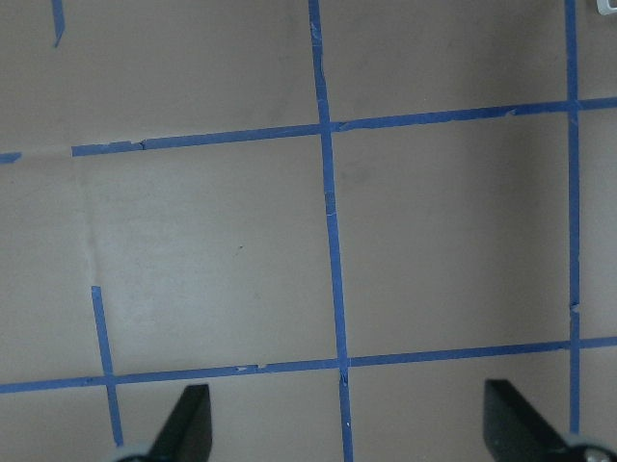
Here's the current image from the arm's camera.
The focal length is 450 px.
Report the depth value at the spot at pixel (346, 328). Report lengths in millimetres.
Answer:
About 458 mm.
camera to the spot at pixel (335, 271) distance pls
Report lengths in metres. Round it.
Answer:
About 0.45 m.
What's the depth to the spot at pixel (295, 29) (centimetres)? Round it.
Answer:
About 42 cm.
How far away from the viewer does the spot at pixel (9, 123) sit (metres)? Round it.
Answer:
About 0.44 m.
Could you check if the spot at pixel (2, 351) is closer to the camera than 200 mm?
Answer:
No.
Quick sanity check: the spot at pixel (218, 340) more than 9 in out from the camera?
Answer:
Yes.
